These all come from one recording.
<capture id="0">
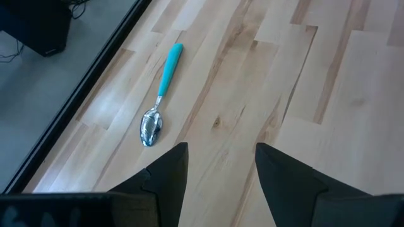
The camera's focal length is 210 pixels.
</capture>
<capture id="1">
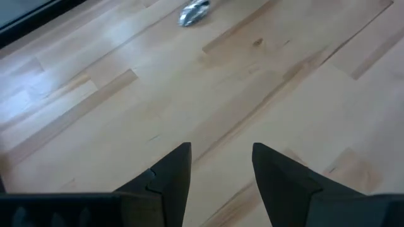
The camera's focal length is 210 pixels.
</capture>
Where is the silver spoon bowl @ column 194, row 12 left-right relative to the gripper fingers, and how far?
2.6 centimetres left
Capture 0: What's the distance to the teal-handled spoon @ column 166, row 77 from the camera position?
34.7 centimetres
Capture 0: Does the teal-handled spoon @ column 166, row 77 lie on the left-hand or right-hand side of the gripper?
Left
